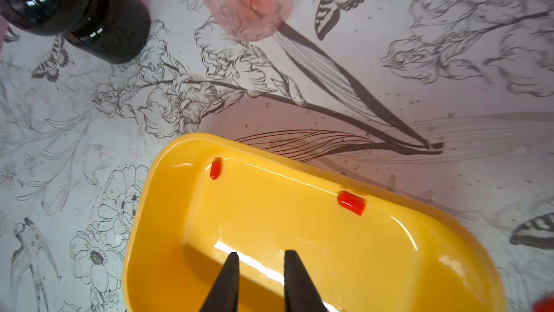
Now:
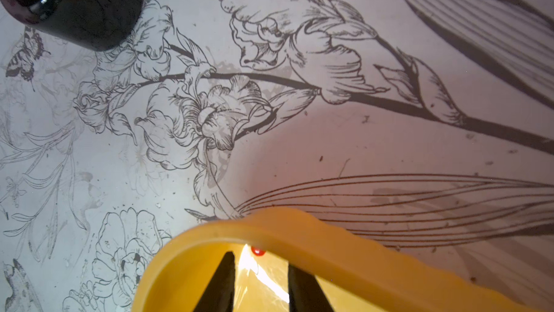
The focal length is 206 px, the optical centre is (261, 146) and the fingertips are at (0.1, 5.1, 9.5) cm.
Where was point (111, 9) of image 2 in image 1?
[125, 38]
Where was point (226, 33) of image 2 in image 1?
[199, 58]
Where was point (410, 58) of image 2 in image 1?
[285, 76]
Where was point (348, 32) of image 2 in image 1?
[259, 62]
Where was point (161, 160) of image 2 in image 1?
[155, 132]
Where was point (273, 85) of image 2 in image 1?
[223, 87]
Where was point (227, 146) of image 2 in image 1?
[197, 121]
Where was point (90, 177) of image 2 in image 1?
[101, 147]
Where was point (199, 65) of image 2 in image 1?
[182, 75]
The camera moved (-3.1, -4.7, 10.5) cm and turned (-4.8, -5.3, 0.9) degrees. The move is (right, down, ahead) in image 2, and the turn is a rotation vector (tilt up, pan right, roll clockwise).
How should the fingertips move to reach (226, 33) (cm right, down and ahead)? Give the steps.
In image 1: (199, 58)
Lens distortion: small, but non-square pixels can throw off triangulation
Depth ≈ 14.1 cm
Right of the camera ≈ -2.4 cm
Down from the camera ≈ -7.2 cm
Offset = (right, down, depth) − fingertips = (-2.4, -7.2, 14.1) − (0.1, 5.1, 9.5) = (-2.5, -12.3, 4.6) cm
Between the fingers? no
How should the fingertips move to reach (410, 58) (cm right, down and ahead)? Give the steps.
In image 1: (285, 76)
Lens distortion: small
Without the rotation = (285, 76) rotated by (4.8, 5.3, -0.9) degrees = (304, 54)
Parallax in x = 304 − 410 = -106 px
Pixels from centre = 304 − 261 = 43 px
Depth = (focal length × move right − pixels from centre × move ahead) ÷ parallax = (206 × (-3.1) − 43 × 10.5) ÷ (-106) = (-638.6 − 451.5) ÷ (-106) = -1090.1 ÷ (-106) = 10.3 cm
Right of the camera ≈ 7.4 cm
Down from the camera ≈ -4.1 cm
Offset = (right, down, depth) − fingertips = (7.4, -4.1, 10.3) − (0.1, 5.1, 9.5) = (7.3, -9.2, 0.8) cm
Between the fingers? no
